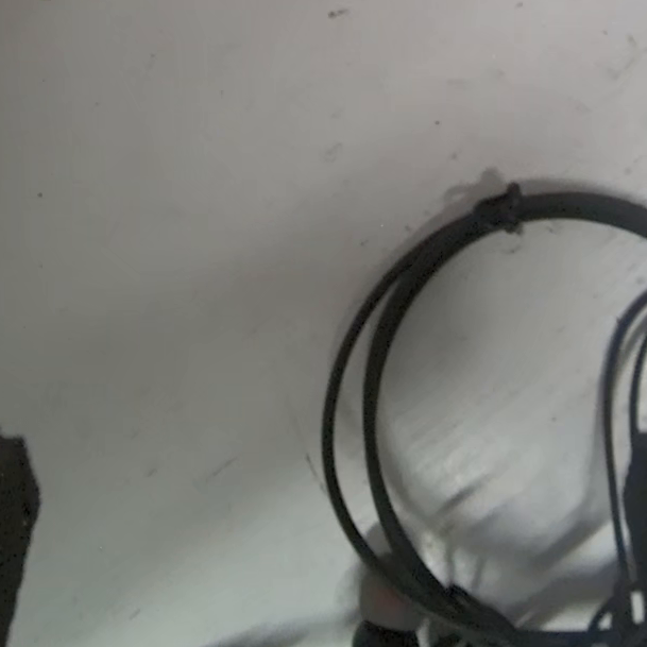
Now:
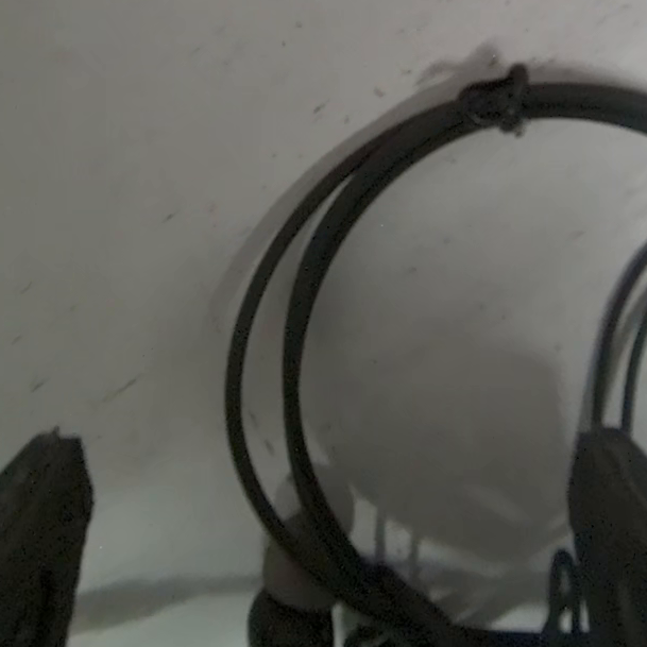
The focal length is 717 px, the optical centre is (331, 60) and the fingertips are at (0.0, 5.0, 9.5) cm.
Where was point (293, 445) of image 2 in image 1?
[378, 497]
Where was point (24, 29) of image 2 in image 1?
[144, 192]
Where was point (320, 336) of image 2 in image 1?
[388, 410]
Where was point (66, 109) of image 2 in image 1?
[177, 250]
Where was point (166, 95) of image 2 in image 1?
[253, 233]
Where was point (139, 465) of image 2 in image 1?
[234, 531]
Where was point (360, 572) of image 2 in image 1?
[439, 592]
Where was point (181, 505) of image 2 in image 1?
[276, 562]
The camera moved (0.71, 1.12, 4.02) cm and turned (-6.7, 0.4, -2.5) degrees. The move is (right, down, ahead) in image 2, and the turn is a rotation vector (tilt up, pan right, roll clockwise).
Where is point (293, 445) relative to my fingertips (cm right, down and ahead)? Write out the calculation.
In image 1: (378, 497)
Lens distortion: small, but non-square pixels can throw off triangulation
Depth ≈ 10.8 cm
Right of the camera ≈ -0.6 cm
Down from the camera ≈ 5.4 cm
Offset = (right, down, depth) − fingertips = (-0.6, 5.4, 10.8) − (0.0, 5.0, 9.5) = (-0.6, 0.4, 1.3) cm
Between the fingers? maybe
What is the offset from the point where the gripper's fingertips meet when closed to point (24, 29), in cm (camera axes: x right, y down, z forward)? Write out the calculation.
In image 1: (144, 192)
Lens distortion: small
With the camera's turn undone = (144, 192) rotated by (6.7, -0.4, 2.5) degrees = (138, 99)
Parallax in x = 138 − 24 = 114 px
Pixels from centre = 138 − 331 = -193 px
Depth = (focal length × move right − pixels from centre × move ahead) / parallax = (717 × 0.71 − (-193) × 4.02) / 114 = (509.07 − (-775.86)) / 114 = 1284.93 / 114 = 11.3 cm
Right of the camera = (x − centre x) × depth / focal length = (24 − 331) × 11.3 / 717 = -4.8 cm
Down from the camera = (y − centre y) × depth / focal length = (29 − 60) × 11.3 / 717 = -0.5 cm
Offset = (right, down, depth) − fingertips = (-4.8, -0.5, 11.3) − (0.0, 5.0, 9.5) = (-4.8, -5.5, 1.8) cm
Between the fingers? no
